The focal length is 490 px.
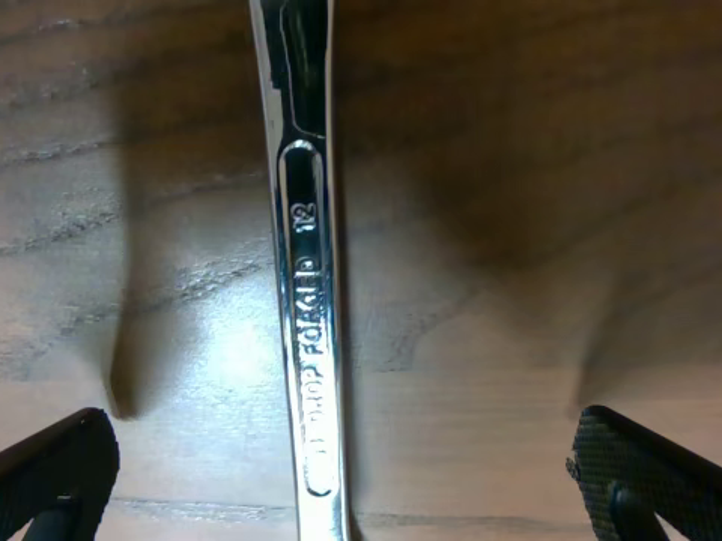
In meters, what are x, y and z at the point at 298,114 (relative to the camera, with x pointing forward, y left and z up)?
(0.069, 0.009, 0.022)

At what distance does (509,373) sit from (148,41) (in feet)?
0.284

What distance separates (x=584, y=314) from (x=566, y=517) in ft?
0.193

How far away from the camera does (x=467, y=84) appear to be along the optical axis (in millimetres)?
74

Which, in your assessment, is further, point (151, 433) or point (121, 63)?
point (151, 433)

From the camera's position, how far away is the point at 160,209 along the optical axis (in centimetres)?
8.0

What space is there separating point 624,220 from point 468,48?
4.0 cm

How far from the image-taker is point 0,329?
0.089 meters

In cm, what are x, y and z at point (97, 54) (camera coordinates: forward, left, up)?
(6.9, 3.9, 3.2)

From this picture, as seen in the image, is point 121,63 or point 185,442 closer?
point 121,63

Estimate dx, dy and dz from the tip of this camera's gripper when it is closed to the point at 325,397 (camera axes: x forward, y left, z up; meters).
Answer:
(-0.007, 0.001, 0.012)

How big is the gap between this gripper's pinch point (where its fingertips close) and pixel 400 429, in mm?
17

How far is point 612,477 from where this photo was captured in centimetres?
8.5

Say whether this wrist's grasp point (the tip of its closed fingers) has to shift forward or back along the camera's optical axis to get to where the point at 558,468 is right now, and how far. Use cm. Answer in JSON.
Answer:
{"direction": "forward", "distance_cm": 1.8}

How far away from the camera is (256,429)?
0.338ft

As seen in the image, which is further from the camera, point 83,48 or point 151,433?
point 151,433

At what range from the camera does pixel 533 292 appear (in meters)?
0.091

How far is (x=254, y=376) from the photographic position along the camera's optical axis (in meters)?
0.097

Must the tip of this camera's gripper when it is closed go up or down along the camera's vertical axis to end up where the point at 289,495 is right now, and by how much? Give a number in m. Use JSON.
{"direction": "down", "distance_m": 0.018}

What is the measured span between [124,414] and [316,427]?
0.042m

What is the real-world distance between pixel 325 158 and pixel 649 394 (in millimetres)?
84

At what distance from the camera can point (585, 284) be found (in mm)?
91

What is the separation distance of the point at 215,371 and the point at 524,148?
70 millimetres

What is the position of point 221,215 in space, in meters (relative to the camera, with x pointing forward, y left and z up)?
(0.081, 0.023, 0.009)

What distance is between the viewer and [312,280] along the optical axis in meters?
0.079
